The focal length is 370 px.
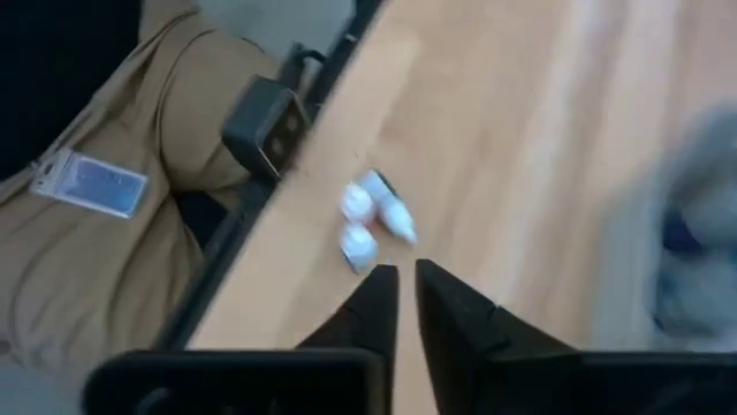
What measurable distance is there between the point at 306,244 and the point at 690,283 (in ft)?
0.697

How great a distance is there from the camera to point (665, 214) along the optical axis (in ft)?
0.730

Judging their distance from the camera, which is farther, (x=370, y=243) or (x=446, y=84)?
(x=446, y=84)

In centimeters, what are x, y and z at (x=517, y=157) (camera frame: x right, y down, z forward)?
(9.9, -3.5, 25.1)

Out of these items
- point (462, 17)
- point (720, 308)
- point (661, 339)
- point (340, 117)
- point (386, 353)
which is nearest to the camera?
point (386, 353)

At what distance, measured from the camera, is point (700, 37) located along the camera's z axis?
281 mm

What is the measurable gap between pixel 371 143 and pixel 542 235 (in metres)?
0.126

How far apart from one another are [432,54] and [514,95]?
68 millimetres

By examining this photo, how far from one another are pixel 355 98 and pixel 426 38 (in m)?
0.078

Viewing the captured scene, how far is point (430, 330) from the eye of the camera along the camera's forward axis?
8.9 cm

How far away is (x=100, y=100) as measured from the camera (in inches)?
13.43

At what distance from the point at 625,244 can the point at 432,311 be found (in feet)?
0.651

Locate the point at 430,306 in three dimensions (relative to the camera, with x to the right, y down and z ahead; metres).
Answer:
(0.014, 0.023, 0.088)

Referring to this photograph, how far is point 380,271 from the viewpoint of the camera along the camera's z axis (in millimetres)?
96

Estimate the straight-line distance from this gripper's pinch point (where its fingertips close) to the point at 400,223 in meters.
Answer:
0.113

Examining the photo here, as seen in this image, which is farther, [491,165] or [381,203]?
[491,165]

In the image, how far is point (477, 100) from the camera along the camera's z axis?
26.8 cm

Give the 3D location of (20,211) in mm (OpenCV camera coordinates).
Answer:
(-295, 2, 311)

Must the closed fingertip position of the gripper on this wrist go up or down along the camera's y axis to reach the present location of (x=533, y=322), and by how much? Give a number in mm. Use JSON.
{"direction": "down", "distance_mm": 46}

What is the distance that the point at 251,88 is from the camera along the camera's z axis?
212mm

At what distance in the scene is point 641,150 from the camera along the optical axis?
0.250 meters

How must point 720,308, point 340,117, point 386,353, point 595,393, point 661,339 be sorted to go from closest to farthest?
point 595,393
point 386,353
point 720,308
point 661,339
point 340,117

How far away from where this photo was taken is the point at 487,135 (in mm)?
258

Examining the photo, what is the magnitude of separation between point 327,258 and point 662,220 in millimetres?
204

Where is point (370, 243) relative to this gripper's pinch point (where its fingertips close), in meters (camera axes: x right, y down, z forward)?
(-0.011, 0.000, 0.088)

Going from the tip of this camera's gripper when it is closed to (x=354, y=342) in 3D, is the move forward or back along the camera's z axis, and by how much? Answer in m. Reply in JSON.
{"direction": "back", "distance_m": 0.048}
